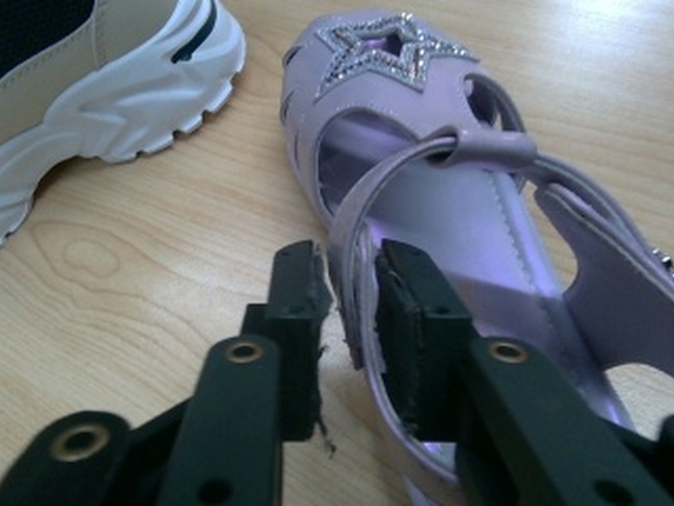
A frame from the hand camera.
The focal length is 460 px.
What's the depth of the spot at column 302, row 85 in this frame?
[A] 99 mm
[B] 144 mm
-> [B]
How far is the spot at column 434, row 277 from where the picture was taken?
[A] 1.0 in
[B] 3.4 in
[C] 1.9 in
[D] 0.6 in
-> [B]
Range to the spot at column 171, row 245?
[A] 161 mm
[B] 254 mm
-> [A]
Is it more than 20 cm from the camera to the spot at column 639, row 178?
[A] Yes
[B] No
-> [B]
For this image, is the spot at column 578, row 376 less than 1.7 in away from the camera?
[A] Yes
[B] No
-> [B]
